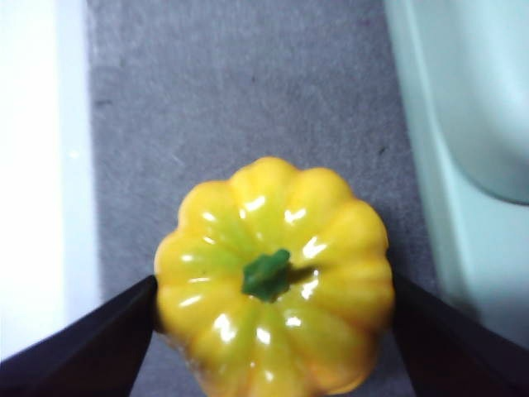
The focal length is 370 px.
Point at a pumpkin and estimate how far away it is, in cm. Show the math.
Pixel: (331, 240)
Endpoints: (156, 277), (392, 277)
Size in pixels = 392 - 156 = 236 px
Actual size ~ 7.2 cm
Depth = focal length * actual size / size in pixels = 370 * 7.2 / 236 = 11.3 cm
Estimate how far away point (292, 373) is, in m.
0.101
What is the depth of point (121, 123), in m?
0.192
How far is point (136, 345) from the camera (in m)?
0.104
